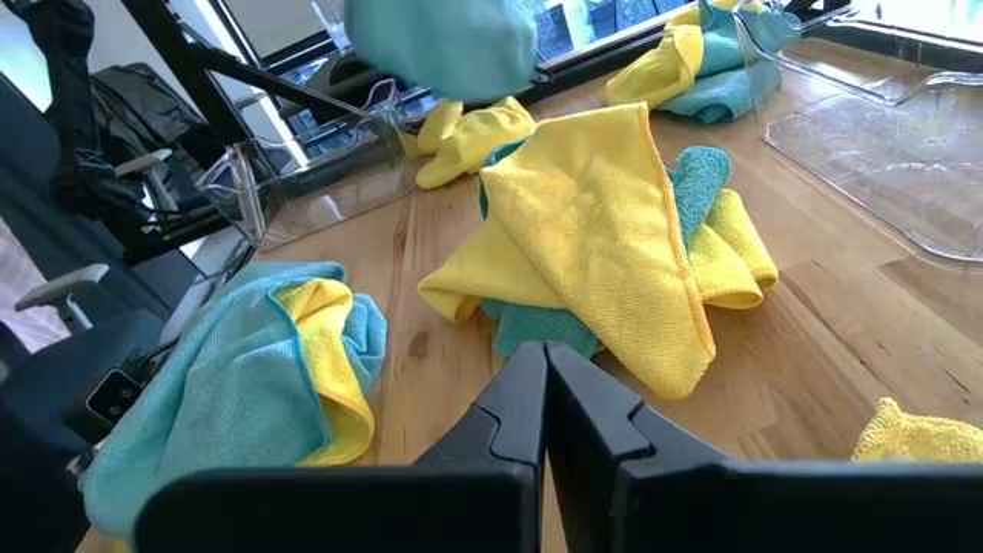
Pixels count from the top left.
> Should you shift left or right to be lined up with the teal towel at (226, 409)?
Left
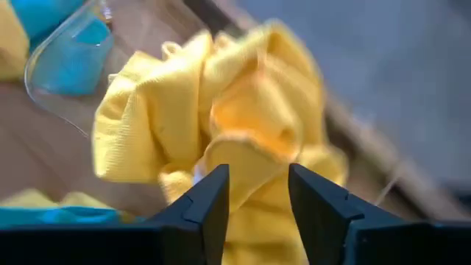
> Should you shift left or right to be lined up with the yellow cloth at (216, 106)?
Left
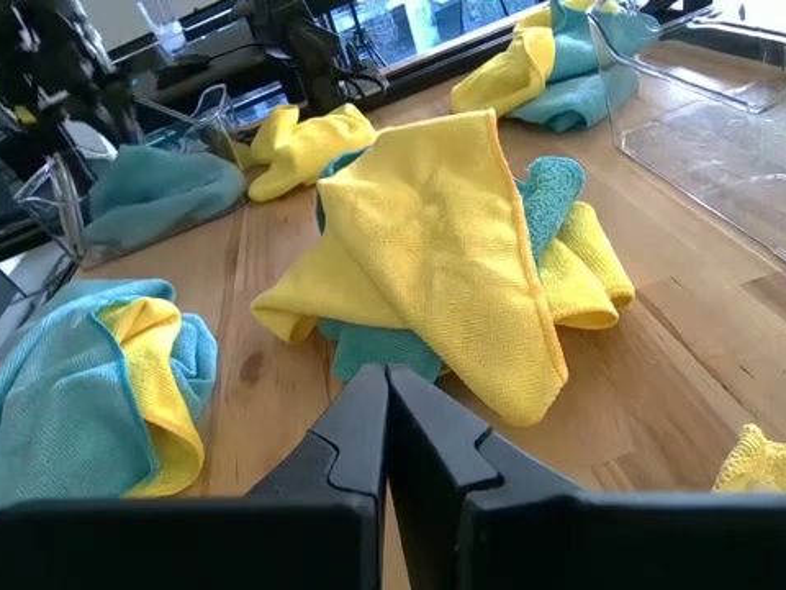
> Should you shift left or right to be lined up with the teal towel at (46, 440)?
Left
